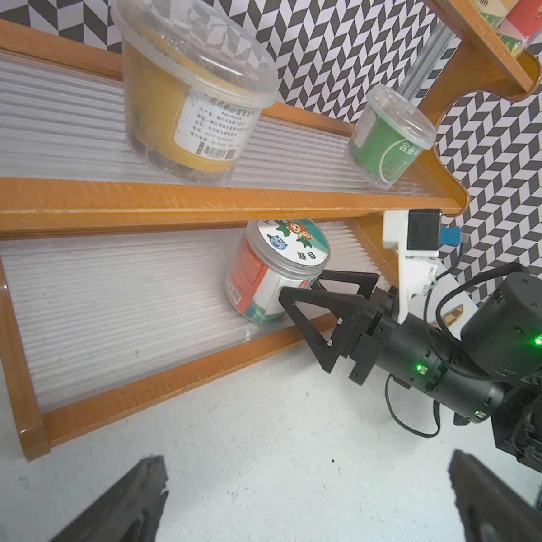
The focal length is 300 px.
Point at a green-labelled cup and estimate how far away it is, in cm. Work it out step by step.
Pixel: (394, 132)
Opposite edges: (362, 114), (411, 163)
Size in pixels = sqrt((411 - 362)^2 + (163 - 114)^2) = 69 px
Real size: about 6.4 cm
Distance from the camera = focal length * real size / size in pixels = 300 * 6.4 / 69 = 27.8 cm
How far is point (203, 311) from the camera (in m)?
0.314
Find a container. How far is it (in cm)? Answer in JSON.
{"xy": [201, 74], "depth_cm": 13.8}
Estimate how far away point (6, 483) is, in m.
0.185
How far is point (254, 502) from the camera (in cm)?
24.2
